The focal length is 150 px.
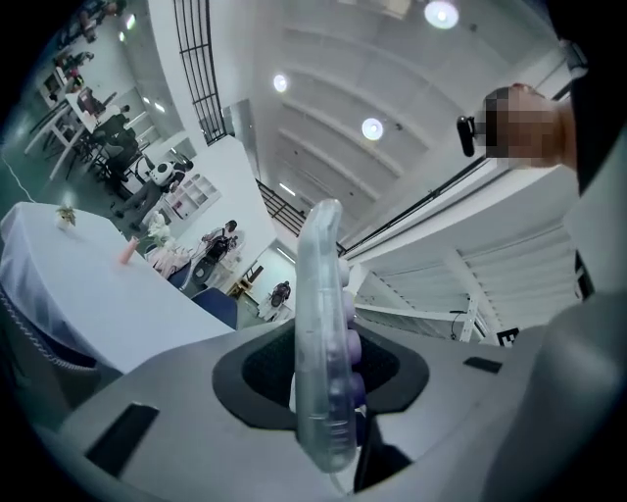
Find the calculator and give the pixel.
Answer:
(320, 333)

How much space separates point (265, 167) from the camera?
6726 millimetres

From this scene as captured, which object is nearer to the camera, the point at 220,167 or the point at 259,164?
the point at 220,167

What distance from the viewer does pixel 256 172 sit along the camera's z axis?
22.180 feet

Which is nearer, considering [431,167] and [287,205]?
[431,167]

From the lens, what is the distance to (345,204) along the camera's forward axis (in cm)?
707.3

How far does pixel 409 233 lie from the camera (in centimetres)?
166.1

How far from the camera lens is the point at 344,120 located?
4.034 meters

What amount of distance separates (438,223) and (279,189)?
8652mm

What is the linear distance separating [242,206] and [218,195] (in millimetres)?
701

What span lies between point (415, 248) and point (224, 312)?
207.7cm

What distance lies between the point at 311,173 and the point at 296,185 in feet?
5.136

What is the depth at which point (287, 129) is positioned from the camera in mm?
5479

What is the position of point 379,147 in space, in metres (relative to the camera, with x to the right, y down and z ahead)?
(2.120, -3.370, 4.104)

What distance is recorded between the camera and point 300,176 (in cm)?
729.9

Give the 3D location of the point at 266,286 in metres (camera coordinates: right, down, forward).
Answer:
(-1.826, 1.411, 5.349)

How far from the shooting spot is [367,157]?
183.53 inches

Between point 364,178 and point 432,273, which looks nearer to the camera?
point 432,273
